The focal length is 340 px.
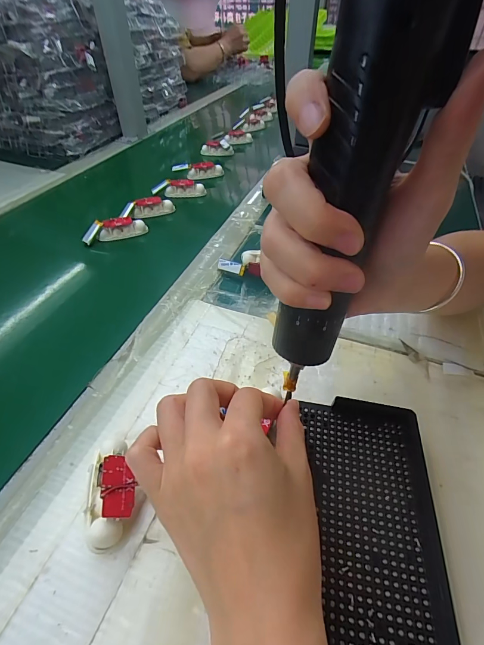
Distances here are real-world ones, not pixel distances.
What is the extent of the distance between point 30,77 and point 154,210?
34.1 cm

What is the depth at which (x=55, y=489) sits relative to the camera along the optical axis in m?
0.22

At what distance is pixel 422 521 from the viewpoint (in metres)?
0.20

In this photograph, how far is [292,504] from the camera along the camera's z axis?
150mm

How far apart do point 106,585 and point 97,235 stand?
0.38 metres

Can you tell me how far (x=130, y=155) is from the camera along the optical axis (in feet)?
2.48

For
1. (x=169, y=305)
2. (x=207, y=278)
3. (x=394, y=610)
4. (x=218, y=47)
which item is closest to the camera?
(x=394, y=610)

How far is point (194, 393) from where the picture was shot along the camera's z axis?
179mm

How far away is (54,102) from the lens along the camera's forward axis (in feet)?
1.89

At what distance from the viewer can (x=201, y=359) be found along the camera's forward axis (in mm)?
297

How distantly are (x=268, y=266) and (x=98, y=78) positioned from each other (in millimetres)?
753

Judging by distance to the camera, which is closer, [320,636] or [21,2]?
[320,636]

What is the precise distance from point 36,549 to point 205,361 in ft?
0.54

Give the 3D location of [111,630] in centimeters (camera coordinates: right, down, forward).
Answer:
(-6.6, 15.6, 17.0)

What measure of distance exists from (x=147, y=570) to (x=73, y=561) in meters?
0.04

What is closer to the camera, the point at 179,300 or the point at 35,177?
the point at 179,300

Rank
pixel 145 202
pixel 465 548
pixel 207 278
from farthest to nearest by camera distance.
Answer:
pixel 145 202, pixel 207 278, pixel 465 548

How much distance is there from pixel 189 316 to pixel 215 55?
152.8 centimetres

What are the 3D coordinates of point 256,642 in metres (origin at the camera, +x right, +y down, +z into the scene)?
(0.005, 0.119, 0.125)

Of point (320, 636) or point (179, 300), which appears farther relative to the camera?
point (179, 300)

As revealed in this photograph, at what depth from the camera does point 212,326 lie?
0.33 metres

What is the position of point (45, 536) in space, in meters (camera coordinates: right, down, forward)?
(-0.117, 0.126, 0.198)

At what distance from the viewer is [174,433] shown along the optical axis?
172 millimetres
